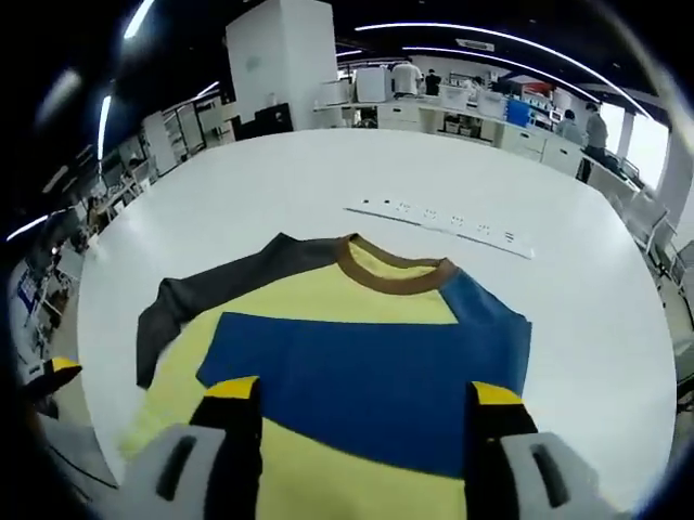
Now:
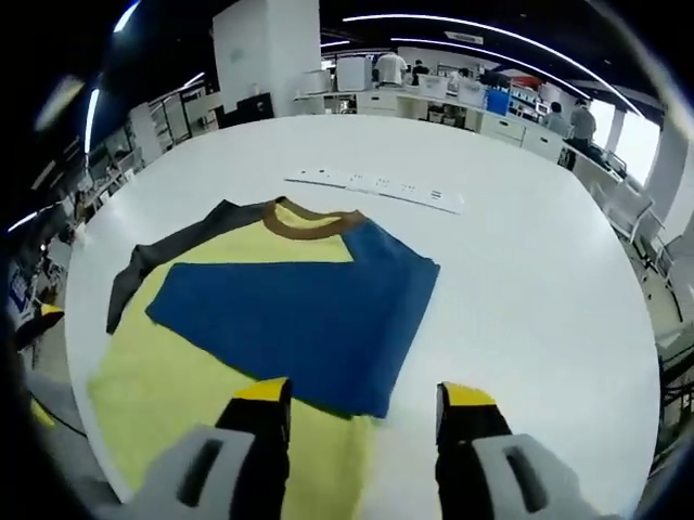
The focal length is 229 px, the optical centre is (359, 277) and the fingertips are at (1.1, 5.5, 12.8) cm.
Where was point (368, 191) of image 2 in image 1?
[443, 230]
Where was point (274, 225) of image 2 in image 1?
[354, 272]
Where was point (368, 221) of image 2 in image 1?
[460, 271]
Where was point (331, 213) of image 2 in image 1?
[419, 261]
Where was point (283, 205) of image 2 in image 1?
[359, 245]
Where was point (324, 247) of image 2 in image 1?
[421, 304]
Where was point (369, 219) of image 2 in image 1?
[459, 268]
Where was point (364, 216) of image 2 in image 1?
[454, 264]
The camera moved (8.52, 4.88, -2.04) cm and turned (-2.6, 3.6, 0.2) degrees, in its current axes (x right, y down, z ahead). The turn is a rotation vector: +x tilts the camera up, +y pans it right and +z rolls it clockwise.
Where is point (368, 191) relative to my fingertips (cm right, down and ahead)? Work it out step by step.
Same point in image 1: (443, 230)
Lens distortion: too large to triangulate
Depth ≈ 32.2 cm
Right of the camera ≈ 1.2 cm
Down from the camera ≈ -12.9 cm
Offset = (right, down, depth) - fingertips = (1.2, -12.9, 32.2) - (1.1, 5.5, 12.8) = (0.1, -18.4, 19.4) cm
Between the fingers? no
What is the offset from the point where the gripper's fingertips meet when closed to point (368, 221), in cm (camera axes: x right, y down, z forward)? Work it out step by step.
Same point in image 1: (460, 271)
Lens distortion: too large to triangulate
Depth ≈ 25.9 cm
Right of the camera ≈ 1.0 cm
Down from the camera ≈ -6.5 cm
Offset = (right, down, depth) - fingertips = (1.0, -6.5, 25.9) - (1.1, 5.5, 12.8) = (-0.1, -12.0, 13.1) cm
Between the fingers? no
